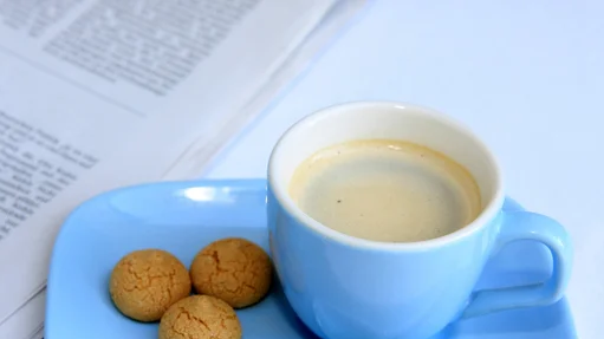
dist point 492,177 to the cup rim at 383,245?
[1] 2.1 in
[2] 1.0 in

1

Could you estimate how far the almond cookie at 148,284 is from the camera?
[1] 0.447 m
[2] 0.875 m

1

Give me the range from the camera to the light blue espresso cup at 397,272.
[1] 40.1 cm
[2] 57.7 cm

1

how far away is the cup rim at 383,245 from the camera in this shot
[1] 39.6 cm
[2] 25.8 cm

1

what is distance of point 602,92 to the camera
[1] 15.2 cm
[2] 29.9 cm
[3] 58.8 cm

3

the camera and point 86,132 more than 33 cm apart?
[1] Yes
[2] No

1

